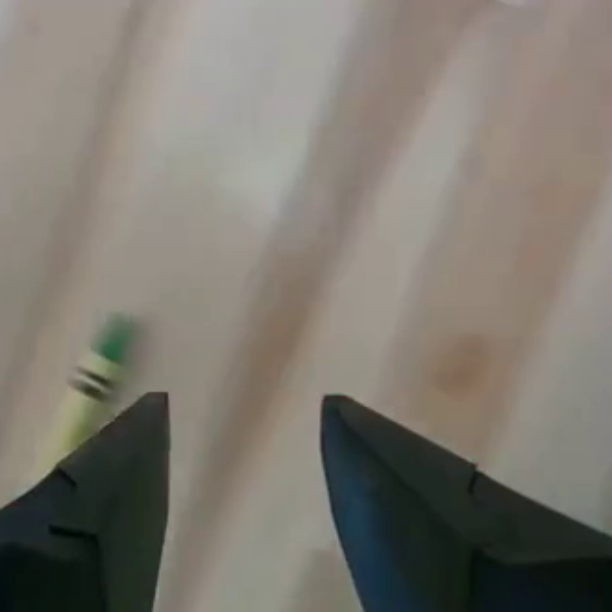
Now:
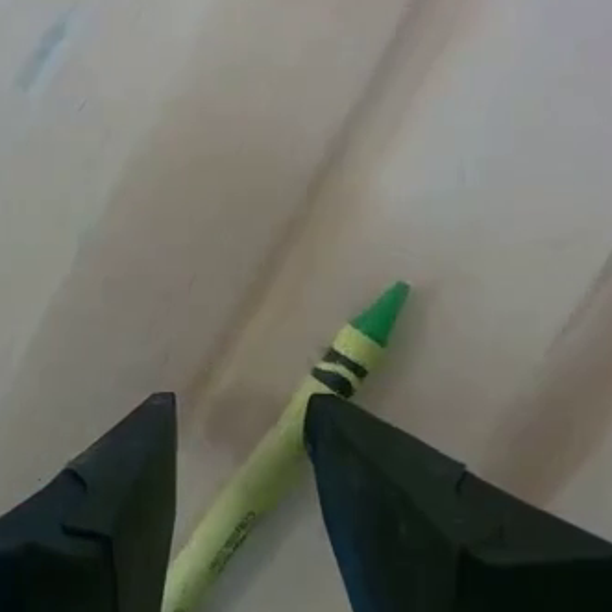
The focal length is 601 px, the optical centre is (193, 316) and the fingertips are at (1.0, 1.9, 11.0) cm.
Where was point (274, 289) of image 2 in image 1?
[38, 336]
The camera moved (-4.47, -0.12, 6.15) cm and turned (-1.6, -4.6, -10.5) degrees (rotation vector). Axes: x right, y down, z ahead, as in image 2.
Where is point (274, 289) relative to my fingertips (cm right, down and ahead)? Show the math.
In image 1: (38, 336)
Lens distortion: small
With the camera's turn undone = (38, 336) rotated by (1.6, 4.6, 10.5) degrees = (89, 295)
Parallax in x = 89 - 274 = -185 px
Pixels from centre = 89 - 193 = -104 px
Depth = (focal length · move right - pixels from centre · move ahead) / parallax = (601 · (-4.47) - (-104) · 6.15) / (-185) = (-2686.47 - (-639.6)) / (-185) = -2046.87 / (-185) = 11.1 cm
Right of the camera = (x - centre x) · depth / focal length = (274 - 193) · 11.1 / 601 = 1.5 cm
Down from the camera = (y - centre y) · depth / focal length = (289 - 316) · 11.1 / 601 = -0.5 cm
Offset = (right, down, depth) - fingertips = (1.5, -0.5, 11.1) - (1.0, 1.9, 11.0) = (0.5, -2.4, 0.1) cm
Would closing now pinch that exact spot? no
